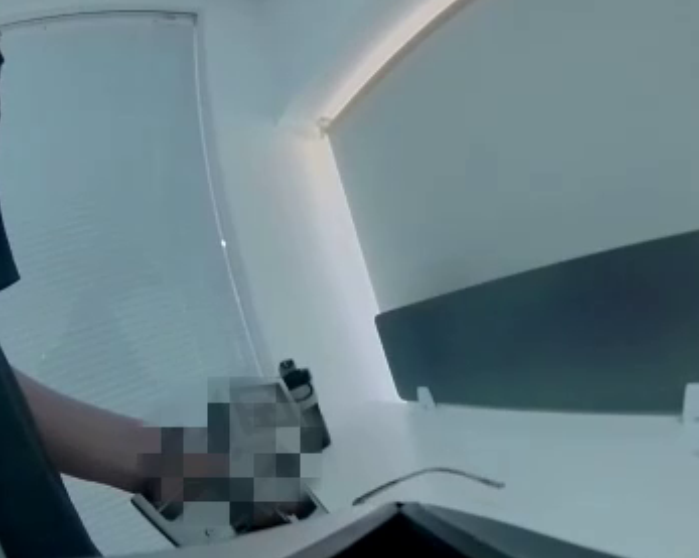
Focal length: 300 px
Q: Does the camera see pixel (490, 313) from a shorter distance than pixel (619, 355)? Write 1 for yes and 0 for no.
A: 0
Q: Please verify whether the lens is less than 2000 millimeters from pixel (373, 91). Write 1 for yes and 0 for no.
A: 1
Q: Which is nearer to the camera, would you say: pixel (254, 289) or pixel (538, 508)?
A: pixel (538, 508)
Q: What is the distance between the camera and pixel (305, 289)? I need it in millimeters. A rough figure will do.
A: 983
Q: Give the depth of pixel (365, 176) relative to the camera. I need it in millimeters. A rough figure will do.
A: 1001
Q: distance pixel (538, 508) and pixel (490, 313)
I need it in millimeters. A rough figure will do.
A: 326
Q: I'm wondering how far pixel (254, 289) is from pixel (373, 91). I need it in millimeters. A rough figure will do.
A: 698
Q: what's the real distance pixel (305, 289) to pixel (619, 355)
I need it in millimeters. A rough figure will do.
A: 848
